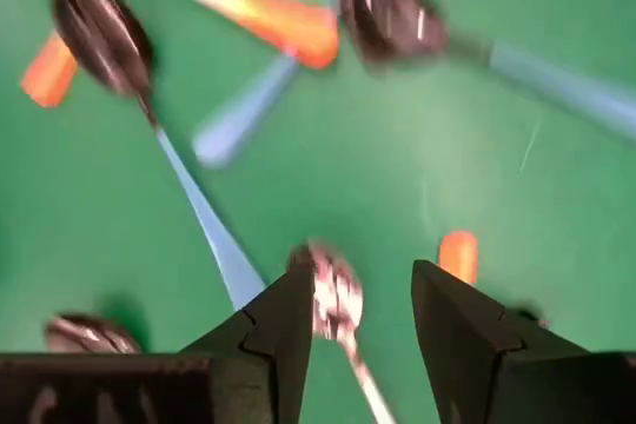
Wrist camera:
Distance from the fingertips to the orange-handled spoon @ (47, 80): 0.222 m.
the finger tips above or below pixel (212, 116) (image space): Below.
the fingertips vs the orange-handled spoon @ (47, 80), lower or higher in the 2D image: Lower.
